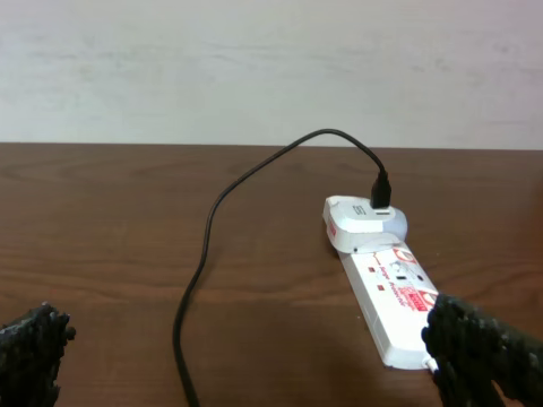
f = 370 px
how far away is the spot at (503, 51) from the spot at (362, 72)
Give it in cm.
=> Straight line: 21.0 cm.
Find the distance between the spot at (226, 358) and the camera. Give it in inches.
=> 10.6 in or so.
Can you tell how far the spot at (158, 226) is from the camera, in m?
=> About 0.402 m from the camera.
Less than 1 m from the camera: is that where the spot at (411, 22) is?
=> yep
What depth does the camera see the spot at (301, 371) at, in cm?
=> Somewhere near 26.6 cm.
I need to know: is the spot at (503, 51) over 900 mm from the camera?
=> nope
